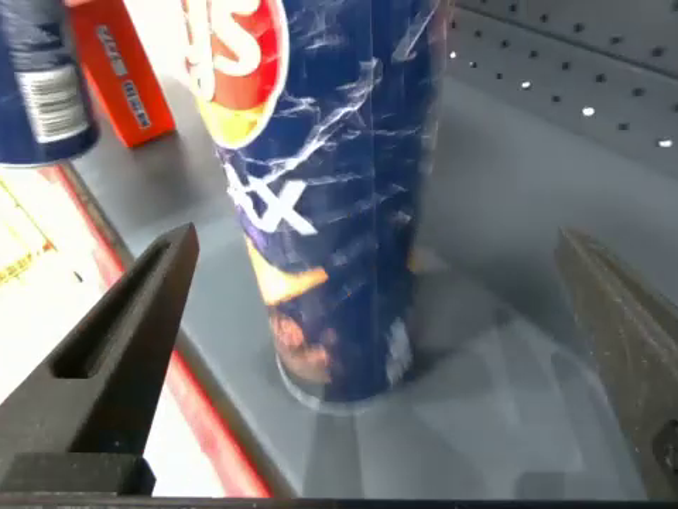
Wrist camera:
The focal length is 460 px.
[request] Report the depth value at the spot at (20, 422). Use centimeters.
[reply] 7.0
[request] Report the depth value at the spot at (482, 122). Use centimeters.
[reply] 34.4
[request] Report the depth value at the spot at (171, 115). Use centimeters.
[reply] 38.4
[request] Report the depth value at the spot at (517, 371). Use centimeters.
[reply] 21.3
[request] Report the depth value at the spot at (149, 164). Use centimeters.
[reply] 34.0
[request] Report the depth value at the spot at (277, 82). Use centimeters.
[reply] 9.8
